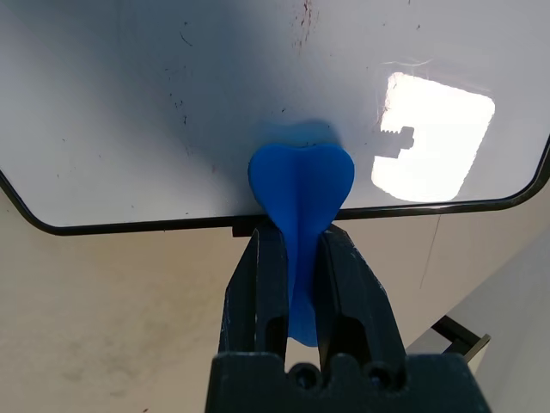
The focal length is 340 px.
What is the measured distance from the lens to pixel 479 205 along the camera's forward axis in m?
0.135

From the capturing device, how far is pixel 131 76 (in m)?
0.109

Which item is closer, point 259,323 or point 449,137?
point 259,323

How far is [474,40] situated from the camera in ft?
0.337

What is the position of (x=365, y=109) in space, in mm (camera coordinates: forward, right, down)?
(114, 33, -32)

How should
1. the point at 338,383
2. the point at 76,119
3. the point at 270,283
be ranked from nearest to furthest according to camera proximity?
the point at 338,383, the point at 270,283, the point at 76,119

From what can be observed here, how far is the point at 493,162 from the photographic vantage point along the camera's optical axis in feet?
0.410

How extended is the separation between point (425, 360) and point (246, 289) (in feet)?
0.141

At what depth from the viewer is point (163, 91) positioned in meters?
0.112

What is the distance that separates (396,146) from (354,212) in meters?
0.031

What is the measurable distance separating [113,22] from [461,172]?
130 mm

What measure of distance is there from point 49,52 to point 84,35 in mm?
13

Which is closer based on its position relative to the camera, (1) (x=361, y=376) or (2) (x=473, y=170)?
(1) (x=361, y=376)

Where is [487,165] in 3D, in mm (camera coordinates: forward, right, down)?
(126, 83, -15)

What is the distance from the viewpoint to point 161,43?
104 mm

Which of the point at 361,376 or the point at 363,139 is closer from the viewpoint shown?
the point at 361,376

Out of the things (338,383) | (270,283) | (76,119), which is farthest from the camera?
(76,119)

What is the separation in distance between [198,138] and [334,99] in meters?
0.049

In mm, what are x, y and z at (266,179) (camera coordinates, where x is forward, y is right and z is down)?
(104, -1, -8)

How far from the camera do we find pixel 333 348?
8.4 cm

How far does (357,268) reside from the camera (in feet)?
0.303

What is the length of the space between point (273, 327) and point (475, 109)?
100 millimetres

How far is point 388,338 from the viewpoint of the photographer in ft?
0.245
